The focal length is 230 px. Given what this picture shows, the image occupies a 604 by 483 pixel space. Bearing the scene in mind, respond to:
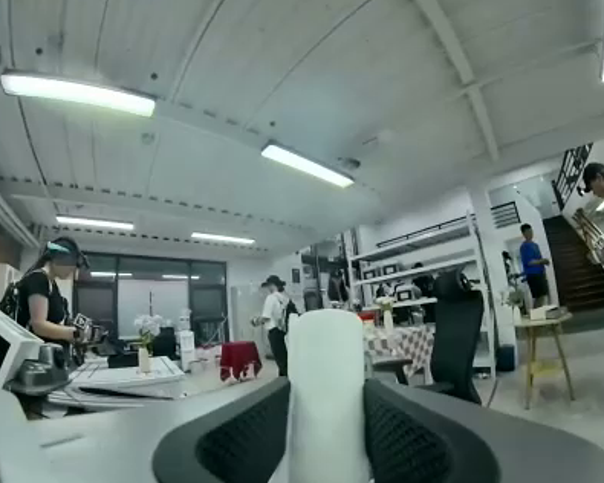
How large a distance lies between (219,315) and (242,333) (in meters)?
0.705

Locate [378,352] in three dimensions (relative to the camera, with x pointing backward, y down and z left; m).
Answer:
(-1.666, 0.893, -0.610)

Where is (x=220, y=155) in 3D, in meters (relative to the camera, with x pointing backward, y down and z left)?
(-2.691, -1.032, 0.966)

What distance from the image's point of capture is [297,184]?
3437 mm

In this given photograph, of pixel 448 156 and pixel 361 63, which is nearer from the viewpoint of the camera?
pixel 361 63

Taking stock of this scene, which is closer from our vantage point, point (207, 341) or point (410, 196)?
point (410, 196)

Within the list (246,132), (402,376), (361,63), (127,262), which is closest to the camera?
(402,376)

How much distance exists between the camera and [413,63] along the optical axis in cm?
159.6

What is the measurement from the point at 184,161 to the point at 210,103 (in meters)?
0.974

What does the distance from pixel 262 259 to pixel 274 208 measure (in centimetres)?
194.8

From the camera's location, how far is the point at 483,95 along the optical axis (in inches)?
69.69

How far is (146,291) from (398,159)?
538.5 cm

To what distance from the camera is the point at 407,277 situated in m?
3.172

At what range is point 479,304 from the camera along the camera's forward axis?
854 millimetres

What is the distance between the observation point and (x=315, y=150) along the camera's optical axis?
2746 mm

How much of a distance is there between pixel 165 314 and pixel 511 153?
681.1 cm

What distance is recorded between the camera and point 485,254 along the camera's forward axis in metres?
2.572

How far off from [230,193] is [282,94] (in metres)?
1.907

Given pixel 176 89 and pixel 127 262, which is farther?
pixel 127 262

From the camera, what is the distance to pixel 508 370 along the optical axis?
1816 millimetres

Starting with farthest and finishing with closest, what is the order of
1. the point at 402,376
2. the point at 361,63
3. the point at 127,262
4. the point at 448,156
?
the point at 127,262 > the point at 448,156 > the point at 361,63 > the point at 402,376

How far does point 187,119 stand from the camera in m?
1.959

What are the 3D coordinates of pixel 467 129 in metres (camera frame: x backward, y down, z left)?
(-2.268, -1.415, -1.915)
